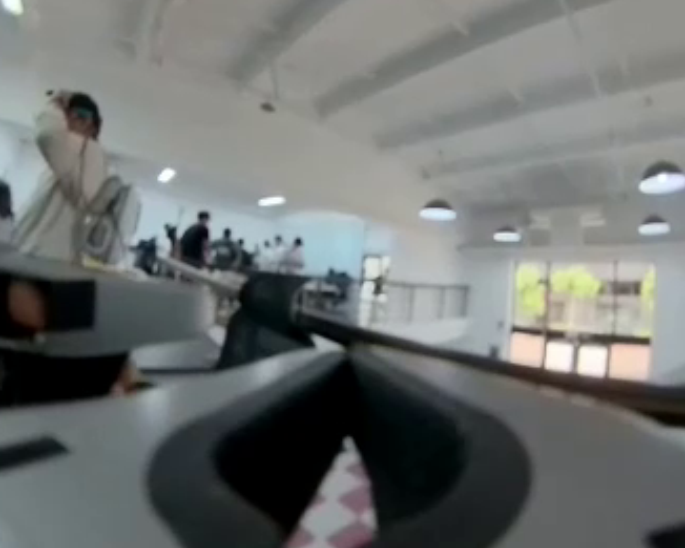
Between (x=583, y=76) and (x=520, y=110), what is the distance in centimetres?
97.6

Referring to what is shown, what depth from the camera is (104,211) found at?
47.01 inches

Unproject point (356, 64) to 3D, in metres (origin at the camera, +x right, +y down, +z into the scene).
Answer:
(0.176, -2.691, 3.459)

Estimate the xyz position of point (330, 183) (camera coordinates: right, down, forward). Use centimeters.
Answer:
(-20.0, -153.0, 519.8)

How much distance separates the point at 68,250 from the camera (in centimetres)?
111.1

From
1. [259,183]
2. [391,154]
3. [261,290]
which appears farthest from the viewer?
[391,154]

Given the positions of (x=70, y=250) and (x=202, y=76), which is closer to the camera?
(x=70, y=250)

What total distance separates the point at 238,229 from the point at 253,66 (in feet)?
8.725

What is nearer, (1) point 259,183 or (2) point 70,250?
(2) point 70,250

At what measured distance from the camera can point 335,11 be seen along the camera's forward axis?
2.209m

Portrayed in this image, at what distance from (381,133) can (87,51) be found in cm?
487.7

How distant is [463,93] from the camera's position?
3.770 metres

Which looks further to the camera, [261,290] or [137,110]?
[137,110]

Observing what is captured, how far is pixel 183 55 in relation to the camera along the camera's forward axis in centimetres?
320.0

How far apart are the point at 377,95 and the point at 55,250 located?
170.82 inches

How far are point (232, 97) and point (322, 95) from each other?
1421 millimetres

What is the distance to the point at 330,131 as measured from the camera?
196.98 inches

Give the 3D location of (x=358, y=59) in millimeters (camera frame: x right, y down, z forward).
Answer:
(201, -2696, 3375)

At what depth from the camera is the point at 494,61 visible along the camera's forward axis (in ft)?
9.736

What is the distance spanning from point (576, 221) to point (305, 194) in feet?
16.609

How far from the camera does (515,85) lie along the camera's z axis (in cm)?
333.0

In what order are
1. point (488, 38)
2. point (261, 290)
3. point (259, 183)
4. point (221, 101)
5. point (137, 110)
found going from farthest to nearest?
1. point (259, 183)
2. point (221, 101)
3. point (137, 110)
4. point (488, 38)
5. point (261, 290)

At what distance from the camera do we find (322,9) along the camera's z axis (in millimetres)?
2264
